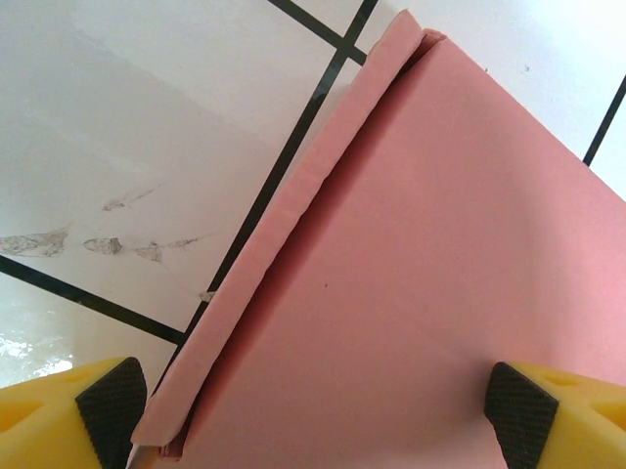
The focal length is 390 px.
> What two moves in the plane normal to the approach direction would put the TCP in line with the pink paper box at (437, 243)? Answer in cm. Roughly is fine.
3 right / 2 up
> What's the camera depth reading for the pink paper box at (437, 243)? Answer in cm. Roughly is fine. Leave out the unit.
10
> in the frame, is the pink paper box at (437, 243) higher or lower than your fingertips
higher
